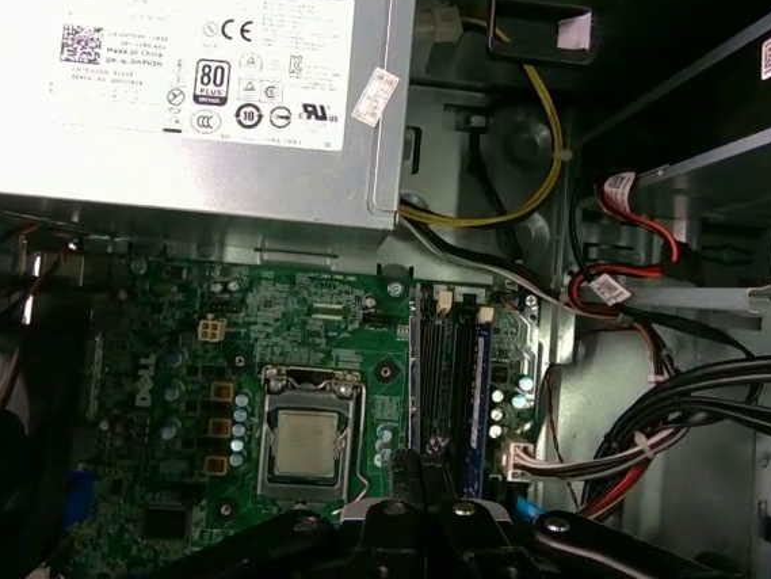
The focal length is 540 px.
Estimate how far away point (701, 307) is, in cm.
17.6
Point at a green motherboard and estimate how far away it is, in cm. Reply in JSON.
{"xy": [244, 392], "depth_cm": 27.3}
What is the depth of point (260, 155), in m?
0.14
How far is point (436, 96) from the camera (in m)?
0.30
